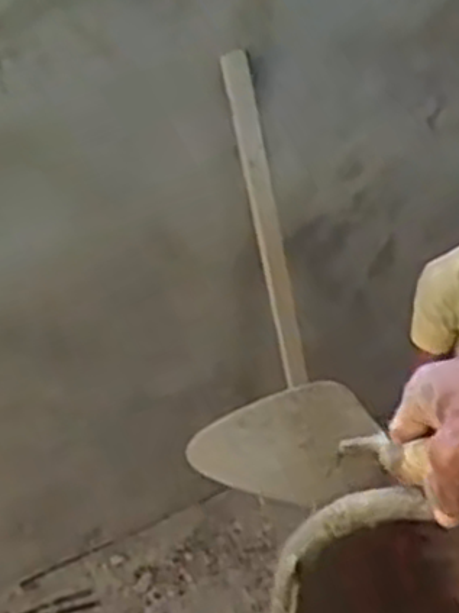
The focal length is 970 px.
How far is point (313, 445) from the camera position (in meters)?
0.679

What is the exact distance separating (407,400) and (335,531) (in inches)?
4.56

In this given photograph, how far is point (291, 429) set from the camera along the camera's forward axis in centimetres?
67.8

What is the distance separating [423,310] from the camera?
8.319 ft

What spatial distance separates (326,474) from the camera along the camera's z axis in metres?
0.682

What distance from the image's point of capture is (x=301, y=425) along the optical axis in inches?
26.64

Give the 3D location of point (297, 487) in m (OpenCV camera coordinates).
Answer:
(0.048, 0.126, 0.685)

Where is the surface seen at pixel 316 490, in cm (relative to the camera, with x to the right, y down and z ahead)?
(6.1, 12.8, 68.5)

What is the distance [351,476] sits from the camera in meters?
0.680

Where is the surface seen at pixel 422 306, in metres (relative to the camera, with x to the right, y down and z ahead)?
(0.501, 0.001, 2.514)

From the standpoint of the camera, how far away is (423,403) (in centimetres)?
58.5

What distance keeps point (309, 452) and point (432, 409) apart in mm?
128

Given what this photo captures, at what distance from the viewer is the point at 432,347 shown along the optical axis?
8.487 feet

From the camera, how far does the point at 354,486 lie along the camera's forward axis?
0.682 m
